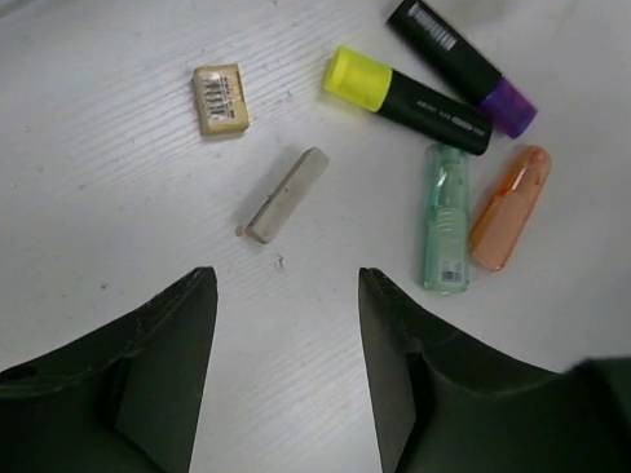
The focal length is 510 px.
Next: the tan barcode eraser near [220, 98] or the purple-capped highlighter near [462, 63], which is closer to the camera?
The tan barcode eraser.
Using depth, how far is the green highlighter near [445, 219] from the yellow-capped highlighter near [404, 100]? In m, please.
0.070m.
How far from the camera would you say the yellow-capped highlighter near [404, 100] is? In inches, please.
10.9in.
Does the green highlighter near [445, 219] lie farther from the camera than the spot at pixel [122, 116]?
Yes.
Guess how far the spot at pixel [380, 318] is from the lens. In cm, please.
10.6cm.
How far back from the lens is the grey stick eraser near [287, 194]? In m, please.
0.250m.
